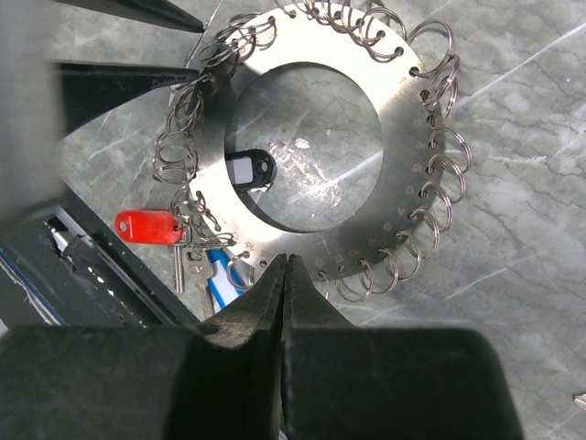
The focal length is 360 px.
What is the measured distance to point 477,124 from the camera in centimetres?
15.7

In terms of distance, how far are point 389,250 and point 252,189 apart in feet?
0.27

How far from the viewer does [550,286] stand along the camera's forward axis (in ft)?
0.52

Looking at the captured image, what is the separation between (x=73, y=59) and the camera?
0.24 m

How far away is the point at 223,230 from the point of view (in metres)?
0.21

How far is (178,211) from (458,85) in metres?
0.17

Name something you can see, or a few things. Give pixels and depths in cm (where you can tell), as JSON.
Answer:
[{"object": "blue key", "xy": [218, 276], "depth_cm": 22.2}, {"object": "red key", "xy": [147, 225], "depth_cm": 22.0}, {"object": "keyring", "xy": [403, 175]}, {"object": "black key", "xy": [249, 169], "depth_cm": 20.0}]

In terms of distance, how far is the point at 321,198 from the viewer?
190 millimetres

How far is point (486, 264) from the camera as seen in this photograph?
16.5 centimetres

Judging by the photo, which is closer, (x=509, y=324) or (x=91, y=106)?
(x=91, y=106)

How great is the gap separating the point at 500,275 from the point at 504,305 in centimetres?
1.5

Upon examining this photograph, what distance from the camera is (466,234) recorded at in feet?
0.55

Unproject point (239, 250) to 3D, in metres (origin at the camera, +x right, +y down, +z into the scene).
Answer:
(-0.035, 0.019, 0.210)

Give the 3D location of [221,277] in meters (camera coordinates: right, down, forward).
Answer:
(-0.048, 0.036, 0.221)

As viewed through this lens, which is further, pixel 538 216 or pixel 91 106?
pixel 538 216

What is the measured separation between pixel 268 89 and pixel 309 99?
0.95 inches

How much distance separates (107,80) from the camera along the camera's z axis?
13.2 centimetres

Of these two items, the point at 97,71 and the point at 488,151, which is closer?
the point at 97,71
